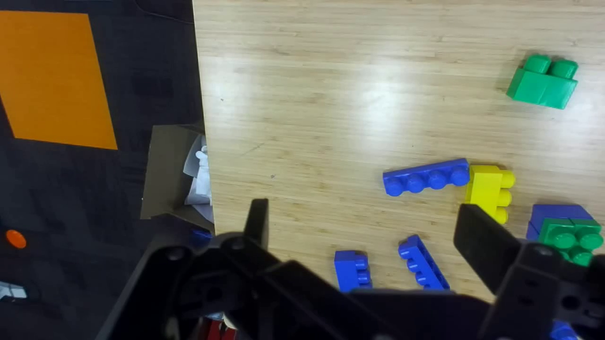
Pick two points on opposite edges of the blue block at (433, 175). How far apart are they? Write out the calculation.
True span ~ 12.6 cm
Edge pixels: (384, 184), (469, 170)
Apparent span = sqrt((469 - 384)**2 + (184 - 170)**2) = 86 px
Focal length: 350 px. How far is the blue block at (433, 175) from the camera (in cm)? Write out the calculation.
Distance from the camera = focal length * true span / apparent span = 350 * 12.6 / 86 = 51.3 cm
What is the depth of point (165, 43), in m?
1.539
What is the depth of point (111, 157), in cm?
188.2
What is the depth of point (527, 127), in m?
0.504
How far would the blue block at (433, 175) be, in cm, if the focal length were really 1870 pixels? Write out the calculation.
Distance from the camera = focal length * true span / apparent span = 1870 * 12.6 / 86 = 274.0 cm
